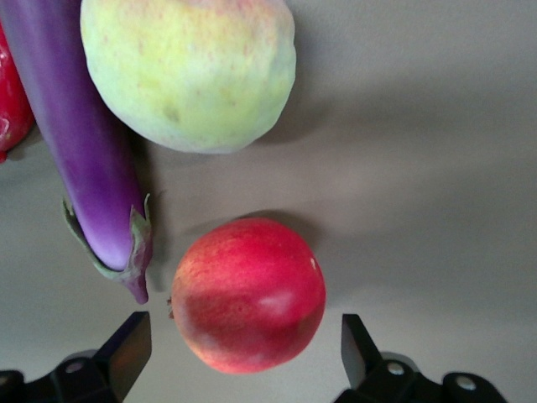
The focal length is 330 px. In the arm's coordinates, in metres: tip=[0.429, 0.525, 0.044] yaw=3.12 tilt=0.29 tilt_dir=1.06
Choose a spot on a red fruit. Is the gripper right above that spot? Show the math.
Red fruit: pixel (248, 294)
Going straight down, the gripper lands at: (249, 321)
Error right in the picture ≈ 0.003 m
Error up in the picture ≈ 0.027 m
Picture right, in the arm's axes = (cos(yaw), sin(yaw)) = (cos(3.12), sin(3.12)) = (-1.000, 0.022)
Picture up, in the arm's axes = (-sin(yaw), cos(yaw)) = (-0.022, -1.000)
Move = error right × picture right + error up × picture up = 0.003 × (-1.000, 0.022) + 0.027 × (-0.022, -1.000) = (-0.004, -0.027) m
Target = tip + move = (0.429, 0.525) + (-0.004, -0.027) = (0.425, 0.498) m
Distance to move = √((-0.004)² + (-0.027)²) = 0.027 m
Lined up (within 0.02 m)? 0.027 ≥ 0.02, so no
